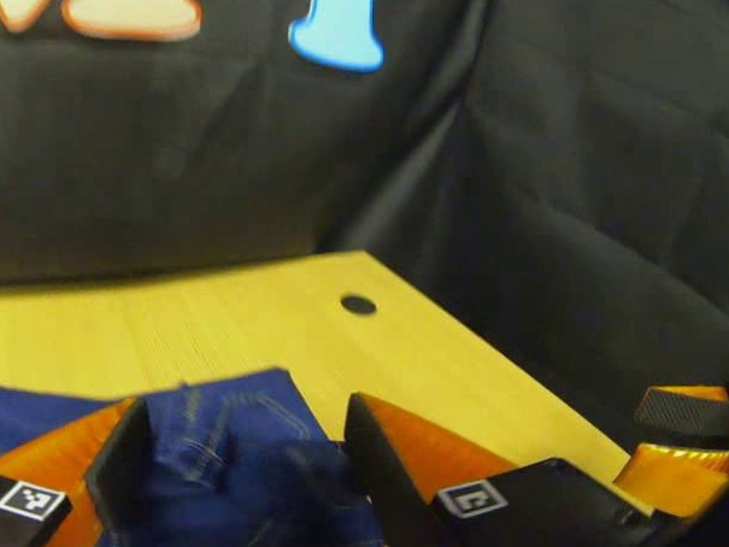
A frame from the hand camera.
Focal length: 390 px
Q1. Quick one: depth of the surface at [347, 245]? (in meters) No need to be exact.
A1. roughly 0.70 m

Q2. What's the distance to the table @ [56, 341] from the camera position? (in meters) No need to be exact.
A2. roughly 0.29 m

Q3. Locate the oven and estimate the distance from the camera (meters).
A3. not in this picture

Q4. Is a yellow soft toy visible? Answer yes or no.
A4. no

